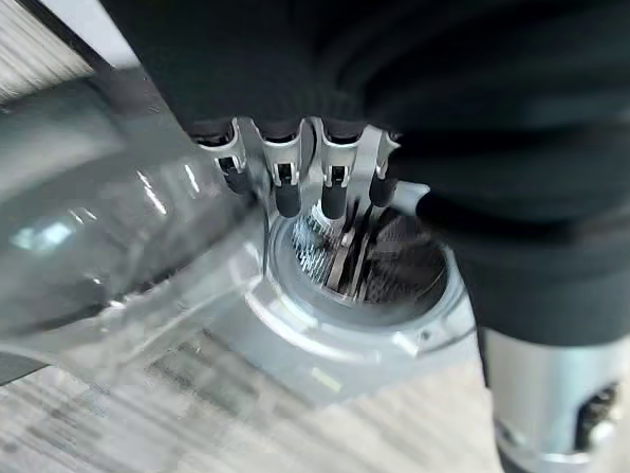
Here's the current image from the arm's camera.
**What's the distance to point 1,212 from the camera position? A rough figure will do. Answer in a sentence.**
The range from the camera to point 1,212 is 0.16 m.

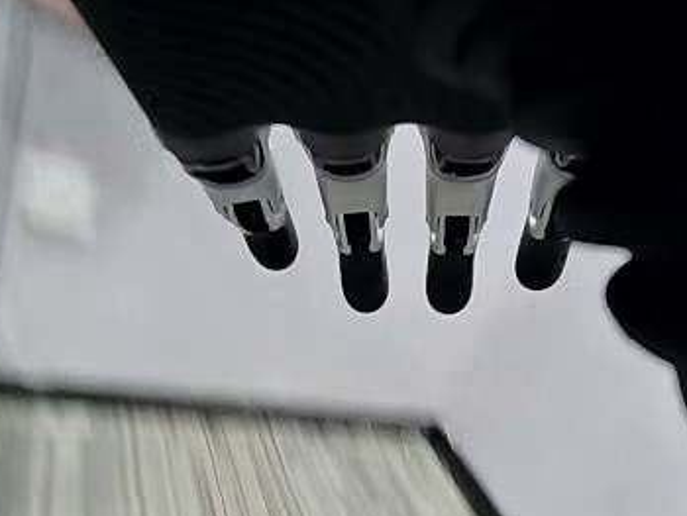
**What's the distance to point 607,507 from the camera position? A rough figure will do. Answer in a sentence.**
The range from the camera to point 607,507 is 0.78 m.

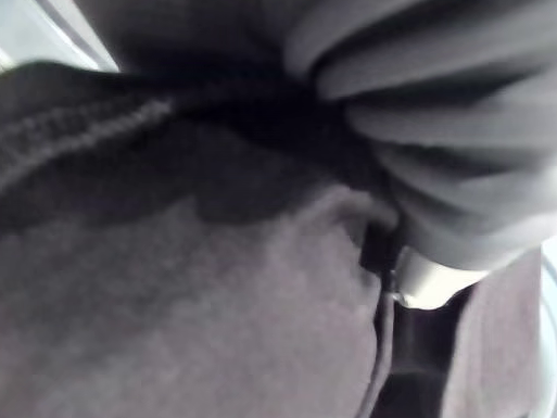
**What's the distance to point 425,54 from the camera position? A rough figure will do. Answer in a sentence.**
The range from the camera to point 425,54 is 0.06 m.

